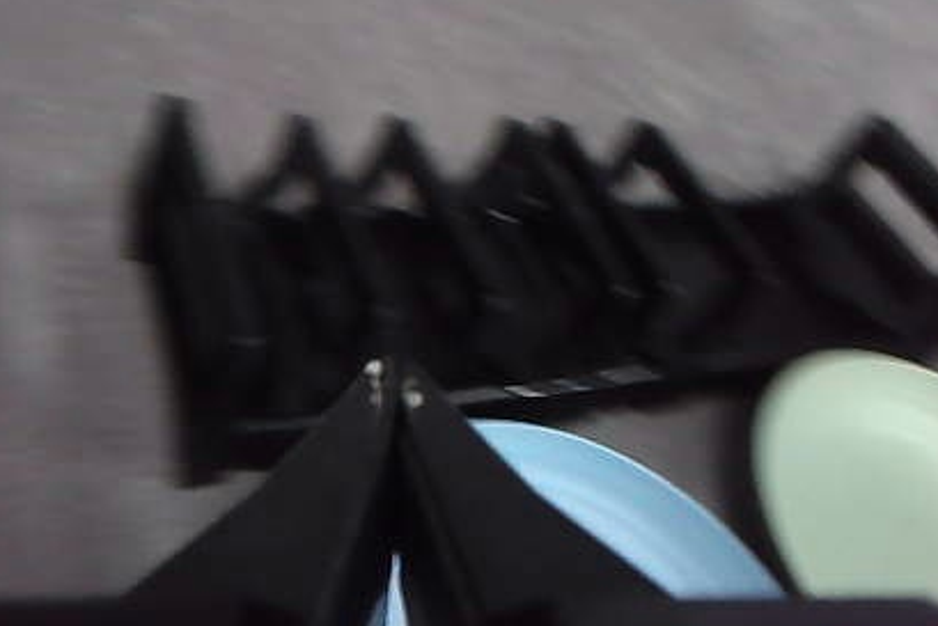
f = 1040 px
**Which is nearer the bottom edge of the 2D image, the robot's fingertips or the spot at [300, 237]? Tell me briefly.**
The robot's fingertips are nearer the bottom of the 2D image than the spot at [300, 237].

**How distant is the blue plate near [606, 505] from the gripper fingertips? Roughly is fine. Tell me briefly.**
Looks like 0.29 m.

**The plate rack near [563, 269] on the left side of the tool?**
no

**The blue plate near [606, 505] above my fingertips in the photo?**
No.

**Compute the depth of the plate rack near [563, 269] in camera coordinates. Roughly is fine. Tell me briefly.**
Estimated at 0.42 m.

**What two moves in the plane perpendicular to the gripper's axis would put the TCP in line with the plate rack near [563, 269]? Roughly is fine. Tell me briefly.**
Go 0.07 m right and 0.11 m down.

